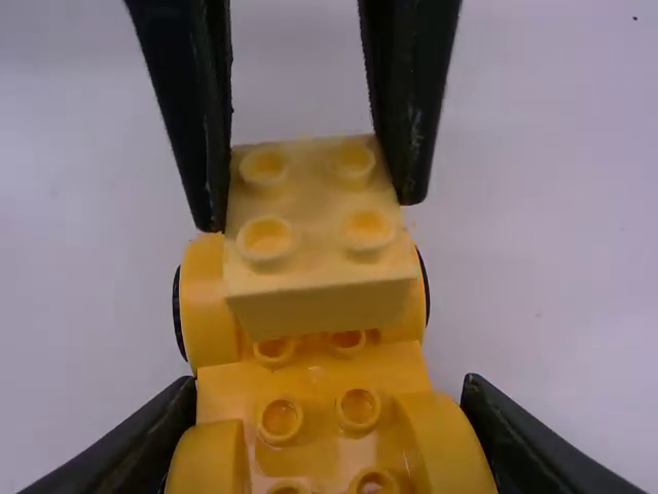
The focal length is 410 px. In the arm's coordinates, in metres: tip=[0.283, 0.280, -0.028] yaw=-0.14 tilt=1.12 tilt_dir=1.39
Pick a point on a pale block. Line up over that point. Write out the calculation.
Pale block: at (314, 232)
Where the gripper would land: (333, 399)
Gap right in the picture ≈ -0.005 m
Gap up in the picture ≈ 0.016 m
Picture right, in the arm's axes = (cos(yaw), sin(yaw)) = (cos(-0.14), sin(-0.14)) = (0.990, -0.140)
Picture up, in the arm's axes = (-sin(yaw), cos(yaw)) = (0.140, 0.990)
Move = gap right · picture right + gap up · picture up = -0.005 · (0.990, -0.140) + 0.016 · (0.140, 0.990) = (-0.003, 0.017) m
Target = tip + move = (0.283, 0.280) + (-0.003, 0.017) = (0.280, 0.297) m
Length of the move = √((-0.003)² + 0.017²) = 0.017 m
Lined up before the move (within 0.02 m)? 0.017 < 0.02, so yes
